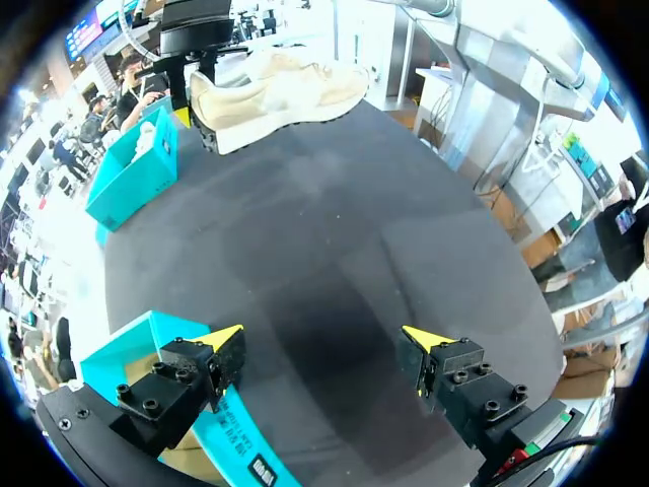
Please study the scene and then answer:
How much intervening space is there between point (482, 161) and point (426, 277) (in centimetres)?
63.0

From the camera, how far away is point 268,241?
0.39m

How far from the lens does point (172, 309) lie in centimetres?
33.4

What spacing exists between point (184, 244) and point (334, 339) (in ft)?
1.18

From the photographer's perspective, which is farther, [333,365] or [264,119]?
[333,365]

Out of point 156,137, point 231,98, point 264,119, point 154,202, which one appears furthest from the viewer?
point 154,202

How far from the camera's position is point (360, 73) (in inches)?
9.92

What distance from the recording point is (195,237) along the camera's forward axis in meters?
0.40

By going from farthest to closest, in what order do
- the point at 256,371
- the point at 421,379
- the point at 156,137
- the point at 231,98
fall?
the point at 156,137
the point at 256,371
the point at 231,98
the point at 421,379

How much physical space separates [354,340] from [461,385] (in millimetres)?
275

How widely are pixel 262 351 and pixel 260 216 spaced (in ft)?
0.82

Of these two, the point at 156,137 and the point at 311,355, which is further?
the point at 156,137

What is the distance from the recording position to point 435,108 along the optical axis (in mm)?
931

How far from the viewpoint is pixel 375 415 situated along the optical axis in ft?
0.83

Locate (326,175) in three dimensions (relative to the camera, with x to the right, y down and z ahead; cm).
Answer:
(0.7, -15.9, 44.5)

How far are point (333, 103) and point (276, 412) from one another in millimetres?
480

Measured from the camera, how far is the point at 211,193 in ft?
1.46

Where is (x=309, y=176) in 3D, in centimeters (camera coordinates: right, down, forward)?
(-2.8, -15.7, 44.6)

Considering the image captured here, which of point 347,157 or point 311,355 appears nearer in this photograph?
point 311,355

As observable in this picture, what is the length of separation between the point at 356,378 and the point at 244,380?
0.18 m

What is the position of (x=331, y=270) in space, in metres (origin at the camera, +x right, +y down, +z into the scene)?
(0.014, 0.036, 0.357)

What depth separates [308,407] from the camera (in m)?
0.27

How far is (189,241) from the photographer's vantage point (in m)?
0.40
